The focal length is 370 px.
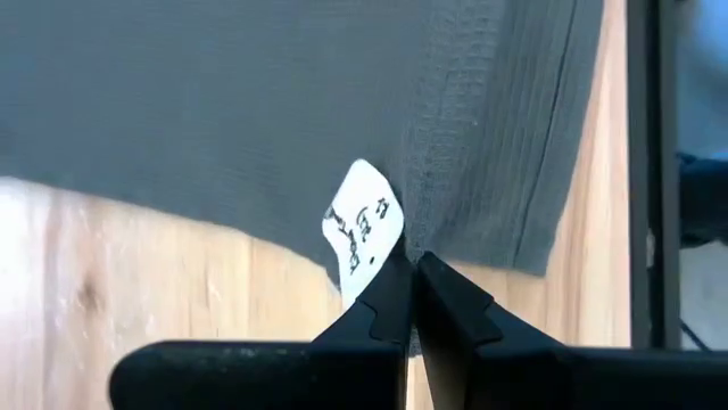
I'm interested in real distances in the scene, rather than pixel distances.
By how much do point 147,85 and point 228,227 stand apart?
0.091m

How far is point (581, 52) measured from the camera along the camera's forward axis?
0.166 m

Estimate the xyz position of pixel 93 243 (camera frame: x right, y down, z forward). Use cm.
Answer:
(-16.0, 2.0, 21.3)

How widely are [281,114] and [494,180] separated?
4.38 inches

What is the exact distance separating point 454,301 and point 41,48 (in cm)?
26.6

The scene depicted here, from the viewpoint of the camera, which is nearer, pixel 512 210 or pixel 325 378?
pixel 325 378

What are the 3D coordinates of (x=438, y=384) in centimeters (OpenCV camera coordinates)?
(1.5, 3.7, 7.8)

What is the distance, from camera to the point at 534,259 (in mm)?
172

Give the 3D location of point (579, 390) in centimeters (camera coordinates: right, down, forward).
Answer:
(2.0, 1.7, 3.5)

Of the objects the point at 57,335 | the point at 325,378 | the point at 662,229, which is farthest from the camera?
the point at 57,335

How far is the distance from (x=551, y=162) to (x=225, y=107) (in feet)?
0.544

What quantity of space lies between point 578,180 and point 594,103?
3.7cm

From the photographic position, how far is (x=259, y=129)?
0.194 m

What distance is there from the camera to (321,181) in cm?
18.8

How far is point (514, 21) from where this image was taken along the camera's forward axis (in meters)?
0.165

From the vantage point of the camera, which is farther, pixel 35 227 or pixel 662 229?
pixel 35 227

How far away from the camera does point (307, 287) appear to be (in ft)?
0.633

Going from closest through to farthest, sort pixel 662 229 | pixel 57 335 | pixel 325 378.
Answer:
pixel 325 378 → pixel 662 229 → pixel 57 335

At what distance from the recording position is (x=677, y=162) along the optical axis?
166mm

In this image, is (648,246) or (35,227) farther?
(35,227)

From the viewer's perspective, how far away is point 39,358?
0.216m

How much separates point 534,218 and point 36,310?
285 millimetres

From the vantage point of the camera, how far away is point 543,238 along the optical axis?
17.1 centimetres
